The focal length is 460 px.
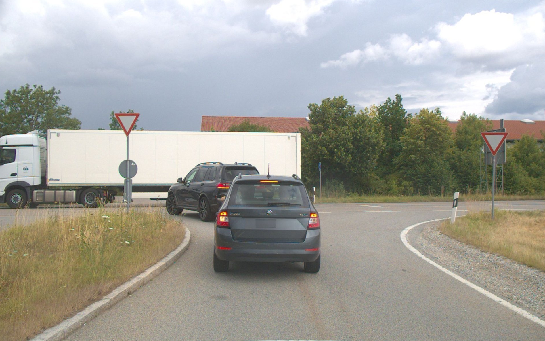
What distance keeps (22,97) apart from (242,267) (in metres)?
35.9

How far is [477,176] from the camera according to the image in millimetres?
39053

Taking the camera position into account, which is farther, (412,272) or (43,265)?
(412,272)

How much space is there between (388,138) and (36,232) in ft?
133

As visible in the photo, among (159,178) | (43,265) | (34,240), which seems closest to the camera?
(43,265)

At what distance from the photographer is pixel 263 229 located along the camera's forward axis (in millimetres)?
6445

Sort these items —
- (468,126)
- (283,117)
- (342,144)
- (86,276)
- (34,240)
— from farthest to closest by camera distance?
(283,117), (468,126), (342,144), (34,240), (86,276)

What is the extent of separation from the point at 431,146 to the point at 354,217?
89.4 ft

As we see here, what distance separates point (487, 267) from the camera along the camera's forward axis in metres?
7.84

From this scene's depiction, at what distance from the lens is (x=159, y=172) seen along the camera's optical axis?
25.4 m

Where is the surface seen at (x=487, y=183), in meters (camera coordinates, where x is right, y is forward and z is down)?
(18.52, 39.83, 1.05)

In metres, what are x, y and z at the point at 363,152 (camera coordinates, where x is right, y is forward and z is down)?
(7.63, 38.98, -1.46)

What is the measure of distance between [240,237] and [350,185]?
36930 mm

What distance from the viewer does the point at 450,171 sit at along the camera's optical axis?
1568 inches

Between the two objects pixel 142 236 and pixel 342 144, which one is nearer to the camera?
pixel 142 236

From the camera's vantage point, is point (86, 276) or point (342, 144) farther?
point (342, 144)

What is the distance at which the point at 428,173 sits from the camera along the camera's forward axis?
1528 inches

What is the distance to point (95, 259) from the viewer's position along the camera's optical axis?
6752 mm

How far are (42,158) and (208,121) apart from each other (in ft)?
129

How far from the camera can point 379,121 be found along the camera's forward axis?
151 ft

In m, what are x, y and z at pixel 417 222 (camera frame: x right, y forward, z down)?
(4.54, 14.49, 1.54)

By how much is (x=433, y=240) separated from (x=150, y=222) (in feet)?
22.5

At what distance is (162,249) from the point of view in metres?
7.89
